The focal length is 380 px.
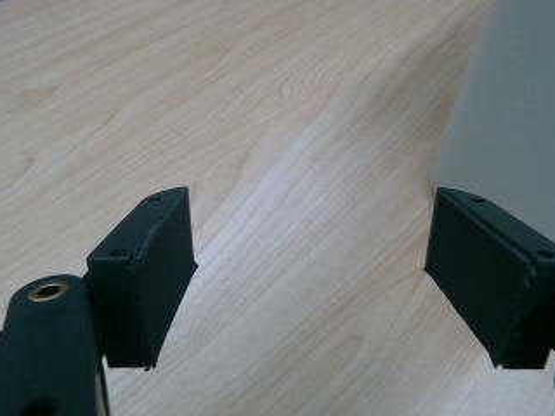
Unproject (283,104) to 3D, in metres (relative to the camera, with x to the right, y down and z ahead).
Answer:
(0.004, -0.074, 0.271)

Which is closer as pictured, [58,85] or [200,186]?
[200,186]

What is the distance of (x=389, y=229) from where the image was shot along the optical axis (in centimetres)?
20.7

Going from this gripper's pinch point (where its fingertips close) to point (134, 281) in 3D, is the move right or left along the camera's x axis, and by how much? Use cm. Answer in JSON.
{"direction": "left", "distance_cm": 3.7}

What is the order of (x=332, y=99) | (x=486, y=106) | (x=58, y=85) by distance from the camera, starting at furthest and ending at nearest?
(x=58, y=85), (x=332, y=99), (x=486, y=106)

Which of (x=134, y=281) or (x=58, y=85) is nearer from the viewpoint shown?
(x=134, y=281)

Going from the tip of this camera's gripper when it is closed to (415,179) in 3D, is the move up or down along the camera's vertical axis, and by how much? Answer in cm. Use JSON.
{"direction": "up", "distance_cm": 2.5}

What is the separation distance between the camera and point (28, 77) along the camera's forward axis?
0.305 meters

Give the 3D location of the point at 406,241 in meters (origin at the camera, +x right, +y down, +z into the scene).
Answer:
(0.070, 0.018, 0.202)

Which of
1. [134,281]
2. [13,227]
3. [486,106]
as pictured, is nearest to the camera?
[134,281]

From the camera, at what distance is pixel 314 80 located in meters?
0.286

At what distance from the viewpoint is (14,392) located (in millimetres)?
47

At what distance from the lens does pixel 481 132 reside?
16.9 cm

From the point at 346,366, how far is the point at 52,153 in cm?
22.9

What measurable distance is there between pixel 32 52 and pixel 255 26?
19.6 centimetres

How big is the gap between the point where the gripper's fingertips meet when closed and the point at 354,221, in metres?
0.104

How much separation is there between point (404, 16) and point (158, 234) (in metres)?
0.340

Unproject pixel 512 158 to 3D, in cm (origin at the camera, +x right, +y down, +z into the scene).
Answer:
(10.3, -2.2, 16.3)

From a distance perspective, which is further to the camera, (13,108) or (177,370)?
(13,108)

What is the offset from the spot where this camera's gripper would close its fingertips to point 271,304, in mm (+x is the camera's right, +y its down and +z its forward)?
(-14, 40, 73)

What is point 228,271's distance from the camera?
198 millimetres

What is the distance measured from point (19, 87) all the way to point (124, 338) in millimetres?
310

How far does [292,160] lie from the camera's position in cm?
24.0

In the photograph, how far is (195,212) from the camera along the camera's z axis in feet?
0.723

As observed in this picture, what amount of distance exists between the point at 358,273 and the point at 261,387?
0.073m

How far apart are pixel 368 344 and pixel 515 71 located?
129 millimetres

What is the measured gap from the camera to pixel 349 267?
195 mm
